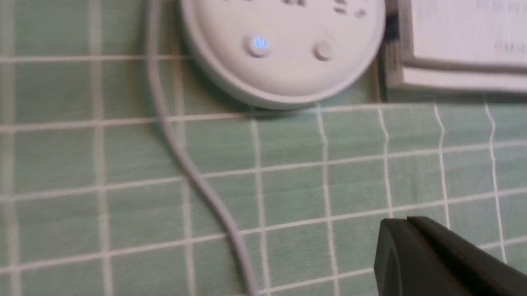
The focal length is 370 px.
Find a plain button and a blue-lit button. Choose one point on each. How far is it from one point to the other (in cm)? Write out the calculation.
Plain button: at (322, 46), depth ≈ 24.0 cm
Blue-lit button: at (257, 43), depth ≈ 22.9 cm
Difference in the image plane ≈ 4.2 cm
Depth difference = 24.0 − 22.9 = 1.1 cm
Total distance = √(difference in the image plane² + depth difference²) = √(4.2² + 1.1²) = 4.3 cm
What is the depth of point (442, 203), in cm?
29.4
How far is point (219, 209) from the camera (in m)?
0.247
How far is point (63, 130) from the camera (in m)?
0.231
